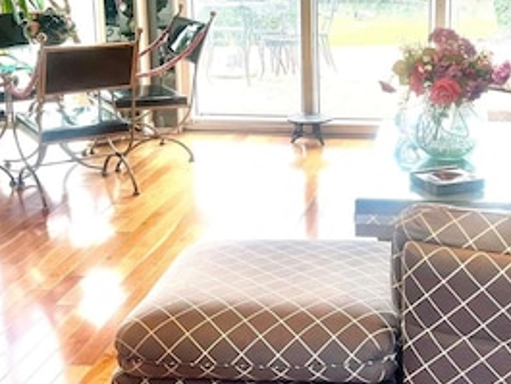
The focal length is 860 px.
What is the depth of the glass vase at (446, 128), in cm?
378.9
